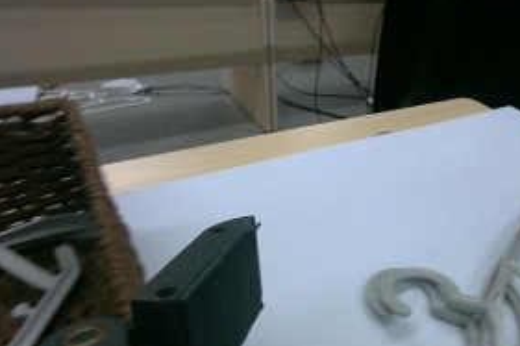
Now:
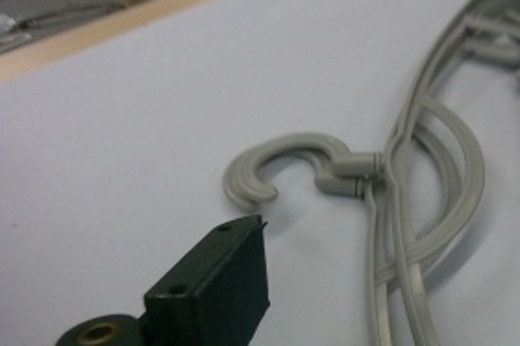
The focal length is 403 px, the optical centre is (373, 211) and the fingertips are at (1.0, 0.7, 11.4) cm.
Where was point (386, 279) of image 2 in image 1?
out of view
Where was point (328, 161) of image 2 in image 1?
[439, 294]
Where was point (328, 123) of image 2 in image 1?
[441, 264]
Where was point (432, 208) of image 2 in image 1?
out of view
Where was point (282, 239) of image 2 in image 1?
[403, 344]
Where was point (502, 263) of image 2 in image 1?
out of view
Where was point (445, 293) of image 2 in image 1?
out of view
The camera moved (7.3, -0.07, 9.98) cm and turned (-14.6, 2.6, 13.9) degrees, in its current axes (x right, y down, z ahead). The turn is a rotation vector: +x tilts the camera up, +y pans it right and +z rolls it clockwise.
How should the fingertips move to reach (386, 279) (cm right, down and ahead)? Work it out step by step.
Same point in image 1: out of view, so can't triangulate
Estimated depth ≈ 19.8 cm
Right of the camera = (x - centre x) · depth / focal length = (386 - 373) · 19.8 / 403 = 0.6 cm
Down from the camera = (y - centre y) · depth / focal length = (279 - 211) · 19.8 / 403 = 3.3 cm
From the fingertips = (right, down, depth) - fingertips = (0.6, 3.3, 19.8) - (1.0, 0.7, 11.4) = (-0.4, 2.6, 8.4) cm
Would the fingertips close on that exact spot? no
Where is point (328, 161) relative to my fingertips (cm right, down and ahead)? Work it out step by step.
Same point in image 1: (439, 294)
Lens distortion: small
Corrected for the turn = (439, 294) rotated by (14.6, -2.6, -13.9) degrees = (425, 175)
Disparity in x = 425 - 328 = 97 px
Pixels from centre = 425 - 373 = 52 px
Depth = (focal length · move right - pixels from centre · move ahead) / disparity = (403 · 7.3 - 52 · 9.98) / 97 = (2941.9 - 518.96) / 97 = 2422.94 / 97 = 25.0 cm
Right of the camera = (x - centre x) · depth / focal length = (328 - 373) · 25.0 / 403 = -2.8 cm
Down from the camera = (y - centre y) · depth / focal length = (161 - 211) · 25.0 / 403 = -3.1 cm
From the fingertips = (right, down, depth) - fingertips = (-2.8, -3.1, 25.0) - (1.0, 0.7, 11.4) = (-3.8, -3.8, 13.6) cm
Would the fingertips close on that exact spot? no
